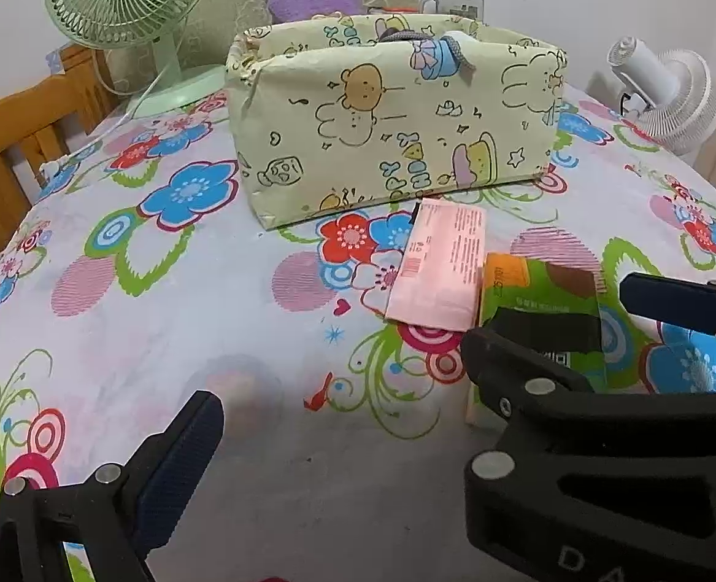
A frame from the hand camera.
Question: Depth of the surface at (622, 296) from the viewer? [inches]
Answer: 5.6 inches

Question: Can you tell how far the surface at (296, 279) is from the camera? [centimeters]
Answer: 18.9 centimeters

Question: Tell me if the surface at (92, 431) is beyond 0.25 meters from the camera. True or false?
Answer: false

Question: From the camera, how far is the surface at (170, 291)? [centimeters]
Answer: 18.9 centimeters

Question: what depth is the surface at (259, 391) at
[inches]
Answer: 5.8 inches

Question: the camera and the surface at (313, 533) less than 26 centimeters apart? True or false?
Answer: true

